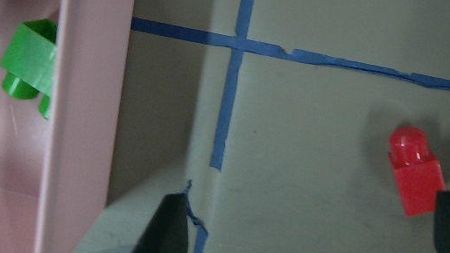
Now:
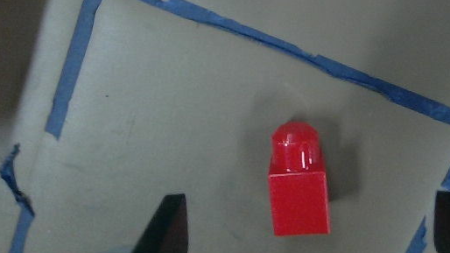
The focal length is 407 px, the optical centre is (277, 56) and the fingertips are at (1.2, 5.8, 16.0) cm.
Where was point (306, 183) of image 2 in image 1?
[425, 171]
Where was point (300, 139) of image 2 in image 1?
[413, 139]
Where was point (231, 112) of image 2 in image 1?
[351, 128]
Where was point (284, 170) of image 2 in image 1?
[405, 164]
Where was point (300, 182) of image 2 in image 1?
[420, 171]
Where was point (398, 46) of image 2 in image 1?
out of view
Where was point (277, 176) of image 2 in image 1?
[401, 169]
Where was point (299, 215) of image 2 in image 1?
[423, 197]
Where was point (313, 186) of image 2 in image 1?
[431, 172]
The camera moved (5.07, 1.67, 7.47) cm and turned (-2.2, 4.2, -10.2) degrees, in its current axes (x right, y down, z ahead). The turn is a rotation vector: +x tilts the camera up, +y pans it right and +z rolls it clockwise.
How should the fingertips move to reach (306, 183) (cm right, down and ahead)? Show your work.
Same point in image 1: (425, 171)
Lens distortion: small
With the camera's turn undone = (425, 171) rotated by (2.2, -4.2, 10.2) degrees = (370, 173)
Parallax in x = 370 - 306 = 64 px
Pixels from centre = 370 - 277 = 93 px
Depth = (focal length * move right - pixels from centre * move ahead) / parallax = (407 * 5.07 - 93 * 7.47) / 64 = (2063.49 - 694.71) / 64 = 1368.78 / 64 = 21.4 cm
Right of the camera = (x - centre x) * depth / focal length = (306 - 277) * 21.4 / 407 = 1.5 cm
Down from the camera = (y - centre y) * depth / focal length = (183 - 56) * 21.4 / 407 = 6.7 cm
Offset = (right, down, depth) - fingertips = (1.5, 6.7, 21.4) - (1.2, 5.8, 16.0) = (0.3, 0.9, 5.4) cm
Would closing now pinch that exact spot? no
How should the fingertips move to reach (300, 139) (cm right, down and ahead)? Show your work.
Same point in image 1: (413, 139)
Lens distortion: small
With the camera's turn undone = (413, 139) rotated by (2.2, -4.2, 10.2) degrees = (365, 141)
Parallax in x = 365 - 300 = 65 px
Pixels from centre = 365 - 277 = 88 px
Depth = (focal length * move right - pixels from centre * move ahead) / parallax = (407 * 5.07 - 88 * 7.47) / 65 = (2063.49 - 657.36) / 65 = 1406.13 / 65 = 21.6 cm
Right of the camera = (x - centre x) * depth / focal length = (300 - 277) * 21.6 / 407 = 1.2 cm
Down from the camera = (y - centre y) * depth / focal length = (139 - 56) * 21.6 / 407 = 4.4 cm
Offset = (right, down, depth) - fingertips = (1.2, 4.4, 21.6) - (1.2, 5.8, 16.0) = (0.0, -1.4, 5.6) cm
Would closing now pinch that exact spot? no
